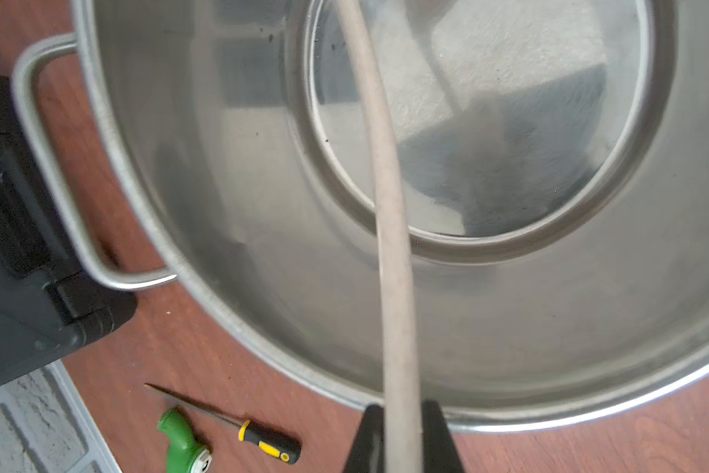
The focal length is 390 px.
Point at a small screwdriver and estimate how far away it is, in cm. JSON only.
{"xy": [282, 447], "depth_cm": 36.0}
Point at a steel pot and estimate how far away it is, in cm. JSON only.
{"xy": [672, 36], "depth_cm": 23.2}
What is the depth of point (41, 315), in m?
0.314
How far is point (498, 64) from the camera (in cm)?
26.4
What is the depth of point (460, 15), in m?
0.262
